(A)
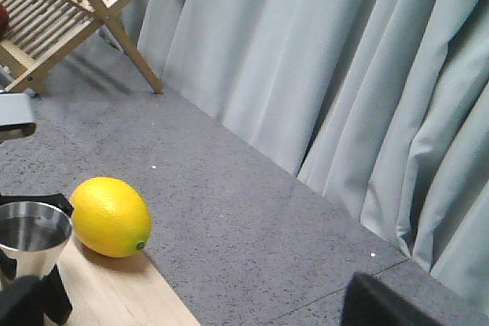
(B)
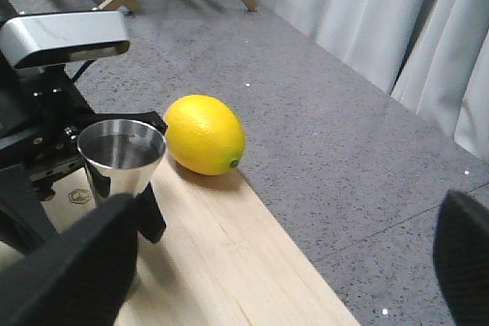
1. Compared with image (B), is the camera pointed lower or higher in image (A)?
higher
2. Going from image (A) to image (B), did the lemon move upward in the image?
yes
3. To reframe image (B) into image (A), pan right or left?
right
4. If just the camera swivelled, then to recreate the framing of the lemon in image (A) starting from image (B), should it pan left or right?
right
